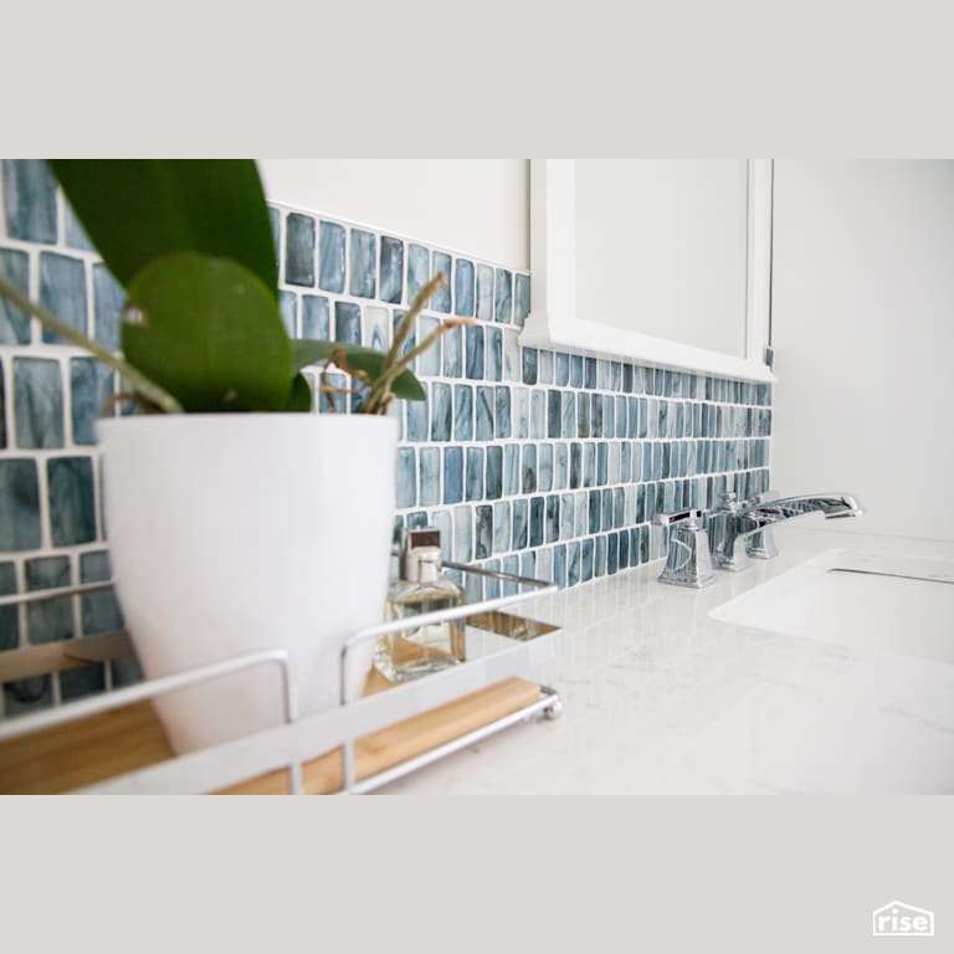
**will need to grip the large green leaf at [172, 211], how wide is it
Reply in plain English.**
Maybe 65 millimeters.

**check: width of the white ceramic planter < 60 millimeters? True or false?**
False

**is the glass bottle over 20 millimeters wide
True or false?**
True

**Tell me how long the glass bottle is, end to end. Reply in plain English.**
I'd say 95 millimeters.

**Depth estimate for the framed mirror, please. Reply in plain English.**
The depth is 923 millimeters.

